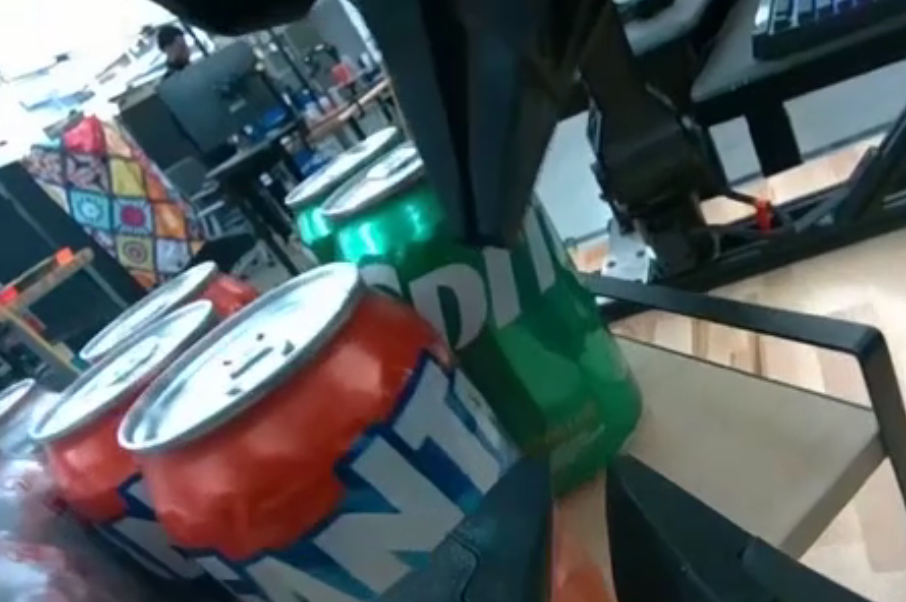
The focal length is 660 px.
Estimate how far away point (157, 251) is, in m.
4.82
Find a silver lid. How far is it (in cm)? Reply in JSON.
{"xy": [257, 348], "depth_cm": 12.4}
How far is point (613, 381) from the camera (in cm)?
22.6
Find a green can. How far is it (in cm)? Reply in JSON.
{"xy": [505, 299], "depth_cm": 19.2}
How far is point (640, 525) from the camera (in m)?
0.08
